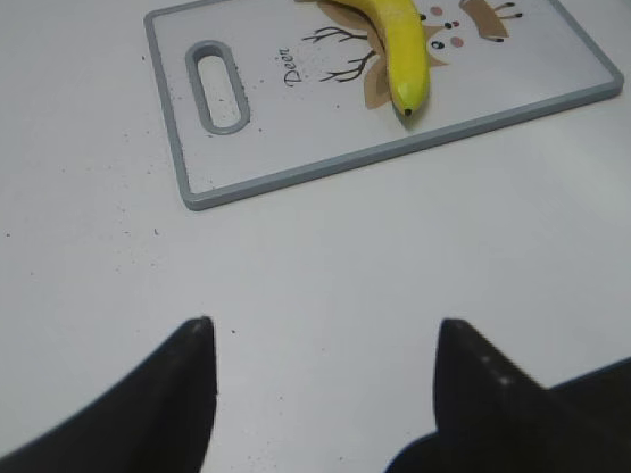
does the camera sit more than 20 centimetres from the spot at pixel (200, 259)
Yes
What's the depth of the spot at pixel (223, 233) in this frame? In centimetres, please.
Looking through the camera, the spot at pixel (223, 233) is about 39.3 centimetres away.
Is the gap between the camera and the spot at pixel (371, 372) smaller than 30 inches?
Yes
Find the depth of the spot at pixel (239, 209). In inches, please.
The camera sees the spot at pixel (239, 209) at a depth of 15.8 inches.
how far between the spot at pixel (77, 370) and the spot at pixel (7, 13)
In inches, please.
In the real scene, the spot at pixel (77, 370) and the spot at pixel (7, 13) are separated by 14.3 inches, point to point.
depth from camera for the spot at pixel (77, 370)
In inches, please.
The distance between the lens and the spot at pixel (77, 370) is 13.8 inches.
